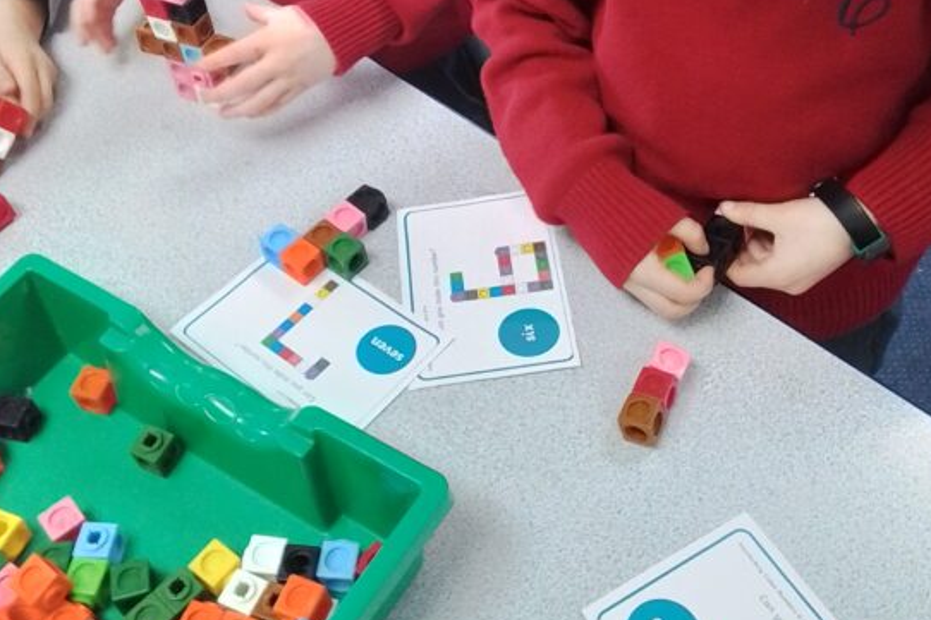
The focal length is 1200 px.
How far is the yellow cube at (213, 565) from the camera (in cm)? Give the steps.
Edges: (233, 550), (202, 587)
True size ≈ 3.1 cm
Size in the image = √((233 − 202)² + (587 − 550)²) = 48 px
Depth = focal length × true size / size in the image = 1200 × 3.1 / 48 = 77.5 cm
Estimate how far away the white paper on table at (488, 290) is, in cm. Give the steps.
Edges: (472, 199), (500, 377)
True size ≈ 13.4 cm
Size in the image = √((500 − 472)² + (377 − 199)²) = 180 px
Depth = focal length × true size / size in the image = 1200 × 13.4 / 180 = 89.3 cm
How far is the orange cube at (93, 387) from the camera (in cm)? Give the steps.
Edges: (93, 365), (93, 414)
True size ≈ 3.6 cm
Size in the image = 414 − 365 = 49 px
Depth = focal length × true size / size in the image = 1200 × 3.6 / 49 = 88.2 cm
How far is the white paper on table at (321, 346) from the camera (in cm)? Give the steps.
Edges: (220, 289), (400, 396)
True size ≈ 15.3 cm
Size in the image = √((400 − 220)² + (396 − 289)²) = 209 px
Depth = focal length × true size / size in the image = 1200 × 15.3 / 209 = 87.8 cm
